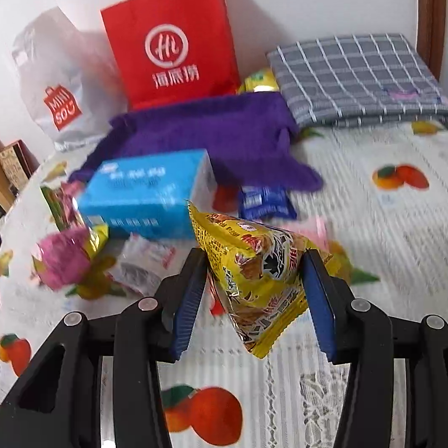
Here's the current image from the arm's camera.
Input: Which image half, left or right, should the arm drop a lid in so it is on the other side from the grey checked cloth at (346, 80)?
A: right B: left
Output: B: left
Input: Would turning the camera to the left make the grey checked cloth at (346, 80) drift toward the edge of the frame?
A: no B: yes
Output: B: yes
